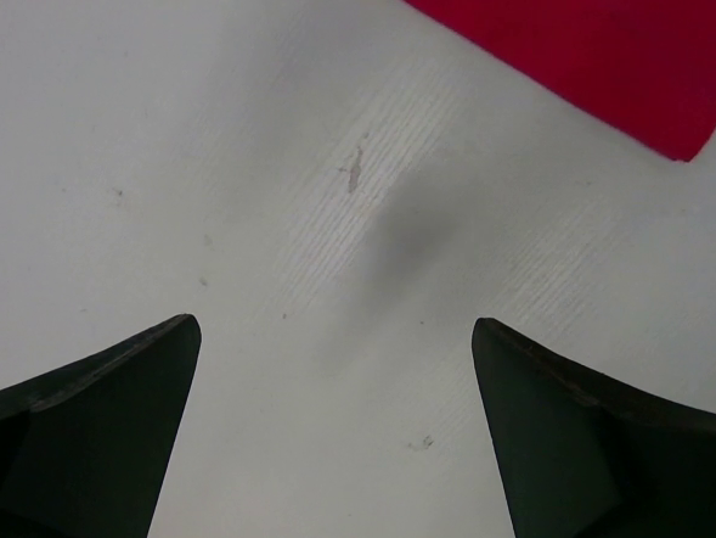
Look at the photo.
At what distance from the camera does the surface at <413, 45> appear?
27.8 cm from the camera.
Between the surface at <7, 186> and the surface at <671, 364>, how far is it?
Straight line: 46.6 cm.
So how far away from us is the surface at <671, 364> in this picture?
Close to 28.8 cm.
